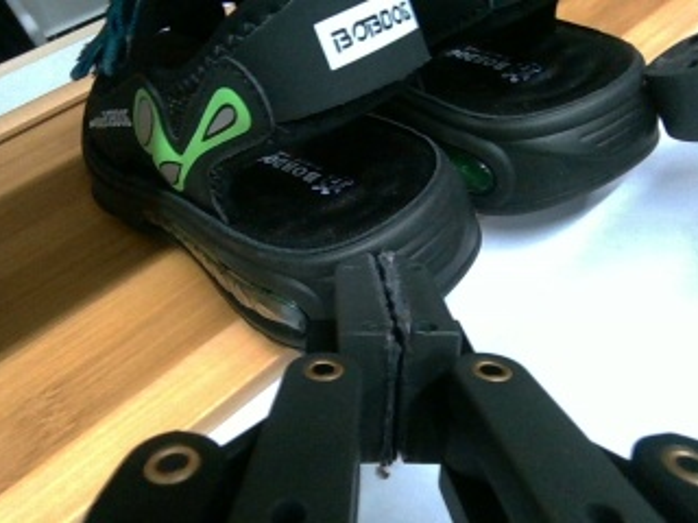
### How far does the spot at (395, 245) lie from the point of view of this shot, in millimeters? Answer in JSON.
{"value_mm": 97}

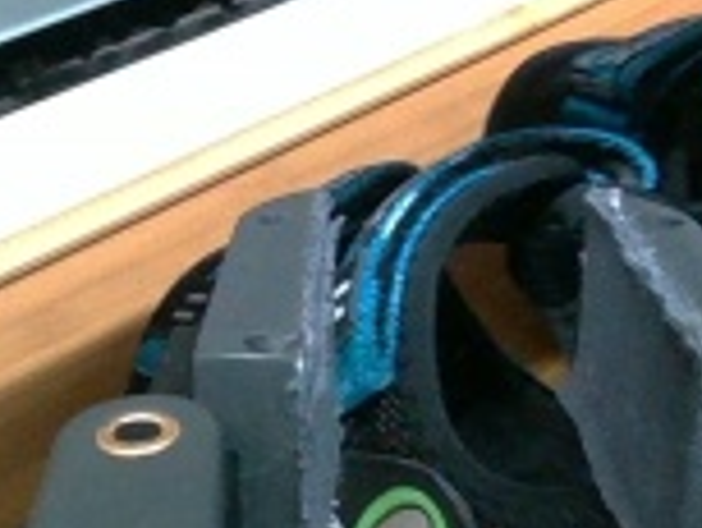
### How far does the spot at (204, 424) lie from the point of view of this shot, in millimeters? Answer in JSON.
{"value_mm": 70}

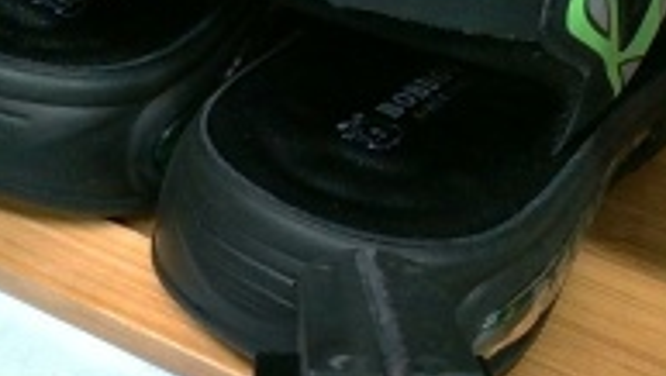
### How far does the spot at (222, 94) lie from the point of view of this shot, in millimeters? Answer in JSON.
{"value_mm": 134}

